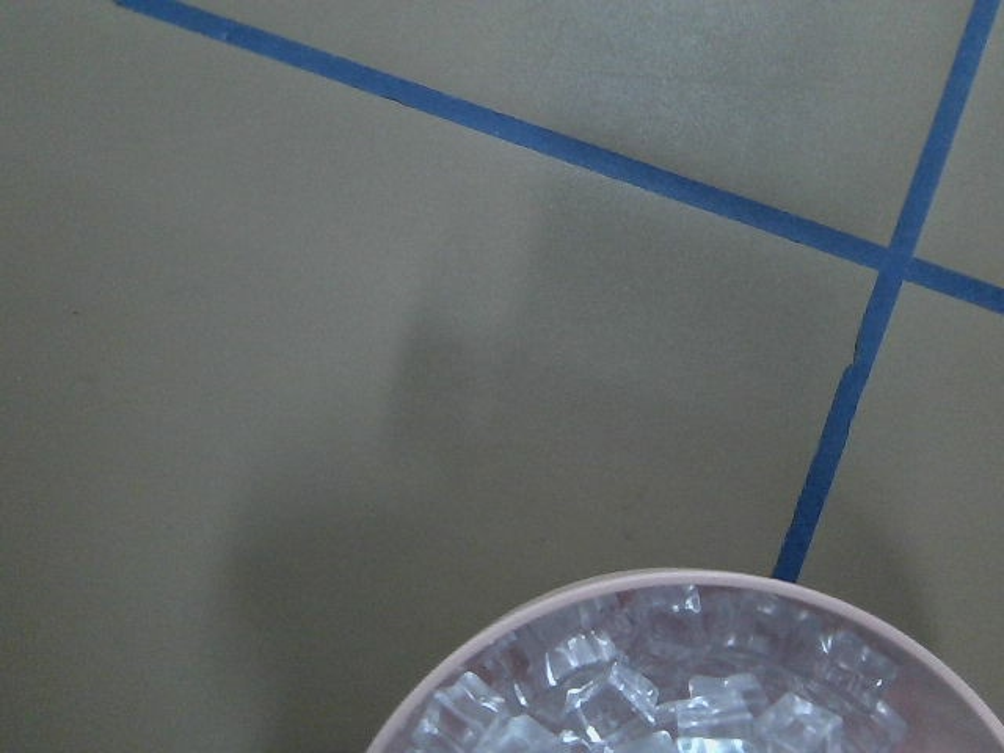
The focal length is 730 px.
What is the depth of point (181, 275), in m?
0.296
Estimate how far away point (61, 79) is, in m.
0.301
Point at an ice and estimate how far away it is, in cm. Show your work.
Position in the image: (796, 725)
Endpoints: (756, 723), (840, 723)
Span in pixels = 840 - 756 = 84 px
Physical span ≈ 2.4 cm
Depth = focal length × physical span / span in pixels = 730 × 2.4 / 84 = 20.9 cm
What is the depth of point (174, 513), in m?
0.292
